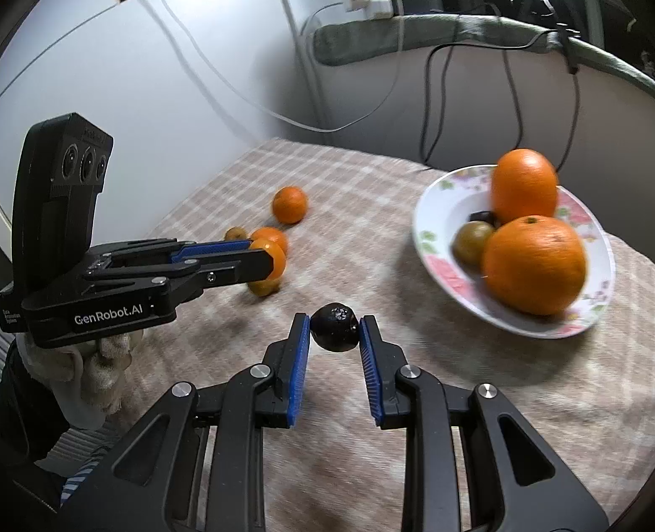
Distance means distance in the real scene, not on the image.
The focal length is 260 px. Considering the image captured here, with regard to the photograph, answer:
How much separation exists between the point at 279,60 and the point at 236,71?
101mm

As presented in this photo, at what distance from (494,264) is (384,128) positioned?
393 millimetres

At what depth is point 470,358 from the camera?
0.139m

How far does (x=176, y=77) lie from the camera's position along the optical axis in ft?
0.896

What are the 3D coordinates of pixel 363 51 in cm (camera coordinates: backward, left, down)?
(-32.0, -5.9, -35.8)

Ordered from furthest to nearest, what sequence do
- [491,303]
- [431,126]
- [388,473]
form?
[431,126] → [491,303] → [388,473]

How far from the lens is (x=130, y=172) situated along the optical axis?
0.968 ft

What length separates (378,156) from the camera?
308 millimetres

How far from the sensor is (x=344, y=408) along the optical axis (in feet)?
0.457

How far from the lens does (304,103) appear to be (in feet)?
1.568

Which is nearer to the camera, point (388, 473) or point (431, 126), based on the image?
point (388, 473)

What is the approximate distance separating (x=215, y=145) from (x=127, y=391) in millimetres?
397

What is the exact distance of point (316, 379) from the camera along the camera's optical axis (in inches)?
6.13

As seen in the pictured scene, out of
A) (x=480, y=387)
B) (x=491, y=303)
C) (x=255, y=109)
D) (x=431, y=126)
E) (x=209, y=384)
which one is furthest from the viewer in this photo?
(x=255, y=109)

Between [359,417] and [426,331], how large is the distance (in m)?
0.071

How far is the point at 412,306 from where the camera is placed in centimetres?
17.5

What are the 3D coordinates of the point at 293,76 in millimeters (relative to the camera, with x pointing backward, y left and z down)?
(-425, 71, -388)

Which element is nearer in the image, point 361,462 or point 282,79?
point 361,462

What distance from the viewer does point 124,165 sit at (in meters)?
0.282

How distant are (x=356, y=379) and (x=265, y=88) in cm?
49.7

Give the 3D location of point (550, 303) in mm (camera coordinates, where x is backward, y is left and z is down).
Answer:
(-100, -121, 22)

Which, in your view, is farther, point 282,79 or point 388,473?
point 282,79

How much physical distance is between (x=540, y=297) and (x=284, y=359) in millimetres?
130
